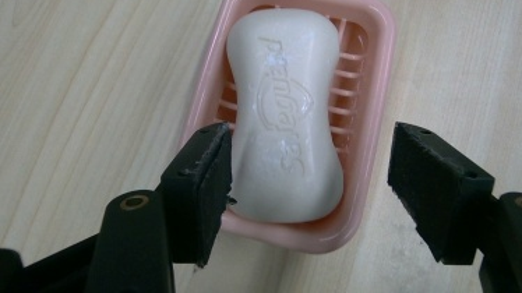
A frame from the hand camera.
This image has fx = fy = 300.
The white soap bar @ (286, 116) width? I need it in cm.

Around 3.7 cm.

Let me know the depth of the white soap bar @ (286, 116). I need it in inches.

Around 4.7 in.

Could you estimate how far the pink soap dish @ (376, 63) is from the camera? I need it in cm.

Around 13.9 cm.

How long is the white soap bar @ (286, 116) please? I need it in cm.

Around 8.9 cm.

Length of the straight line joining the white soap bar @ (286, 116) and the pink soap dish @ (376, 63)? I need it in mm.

Around 52 mm.

